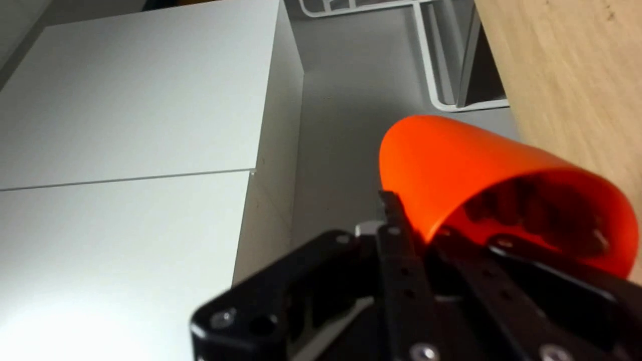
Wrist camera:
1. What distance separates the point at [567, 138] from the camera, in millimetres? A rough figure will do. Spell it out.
four hundred thirty millimetres
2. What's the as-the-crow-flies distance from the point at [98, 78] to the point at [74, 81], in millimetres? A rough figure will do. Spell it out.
sixty-nine millimetres
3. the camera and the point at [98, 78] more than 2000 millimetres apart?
no
